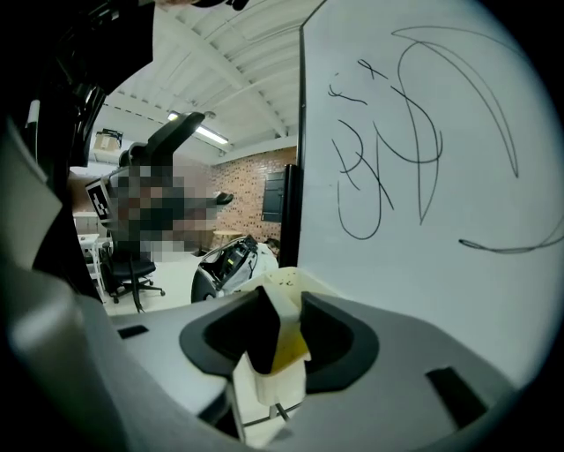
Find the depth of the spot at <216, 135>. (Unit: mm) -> Approximately 2039 millimetres.
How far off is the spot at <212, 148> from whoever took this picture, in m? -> Around 3.096 metres.
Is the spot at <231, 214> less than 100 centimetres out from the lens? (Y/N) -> N.
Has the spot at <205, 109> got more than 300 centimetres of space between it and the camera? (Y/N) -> N.
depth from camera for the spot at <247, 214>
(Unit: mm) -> The camera is 2888 millimetres from the spot at <247, 214>.
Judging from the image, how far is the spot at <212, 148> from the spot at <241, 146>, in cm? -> I'd say 83.3 centimetres.
